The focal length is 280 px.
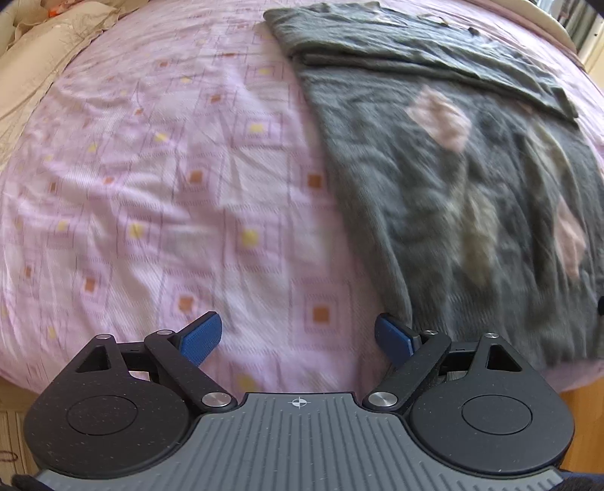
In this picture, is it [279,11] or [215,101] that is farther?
[279,11]

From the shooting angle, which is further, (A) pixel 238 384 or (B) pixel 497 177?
(B) pixel 497 177

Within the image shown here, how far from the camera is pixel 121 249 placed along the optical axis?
0.516 feet

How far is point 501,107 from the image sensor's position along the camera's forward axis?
212mm

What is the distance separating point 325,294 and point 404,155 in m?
0.114

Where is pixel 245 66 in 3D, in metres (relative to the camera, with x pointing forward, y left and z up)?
(0.211, 0.049, 0.168)

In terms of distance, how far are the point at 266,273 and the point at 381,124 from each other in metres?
0.139

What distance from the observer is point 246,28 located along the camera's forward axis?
25.2cm

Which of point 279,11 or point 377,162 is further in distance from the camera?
point 279,11

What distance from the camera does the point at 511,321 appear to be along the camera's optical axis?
148mm

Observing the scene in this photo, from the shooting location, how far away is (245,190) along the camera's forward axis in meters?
0.175

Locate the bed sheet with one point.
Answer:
(170,189)

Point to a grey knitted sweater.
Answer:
[453,181]

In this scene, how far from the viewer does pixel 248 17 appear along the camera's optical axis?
0.270 m

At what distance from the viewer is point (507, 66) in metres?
0.231

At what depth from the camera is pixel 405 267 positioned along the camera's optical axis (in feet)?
0.521

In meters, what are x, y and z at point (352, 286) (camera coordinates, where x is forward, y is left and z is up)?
(0.159, -0.030, -0.019)

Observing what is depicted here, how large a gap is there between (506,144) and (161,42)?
1.354 ft

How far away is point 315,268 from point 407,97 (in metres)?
0.171
